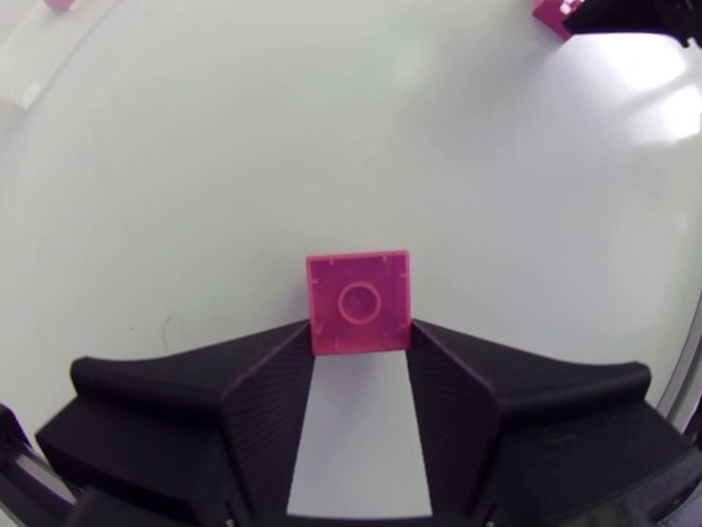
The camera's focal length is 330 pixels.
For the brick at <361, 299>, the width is 3 cm.
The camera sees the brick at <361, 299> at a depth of 11 cm.
